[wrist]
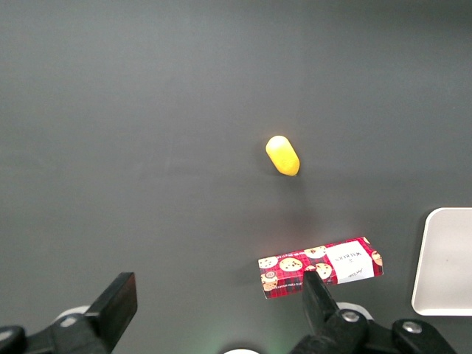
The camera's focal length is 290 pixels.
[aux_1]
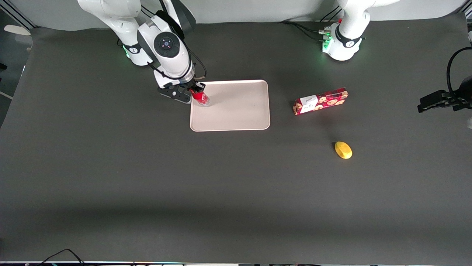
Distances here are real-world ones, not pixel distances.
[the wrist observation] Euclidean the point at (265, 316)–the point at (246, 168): 34.9 cm
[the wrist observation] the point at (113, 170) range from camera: 58.8 cm
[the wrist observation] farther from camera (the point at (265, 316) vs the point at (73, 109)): the point at (265, 316)
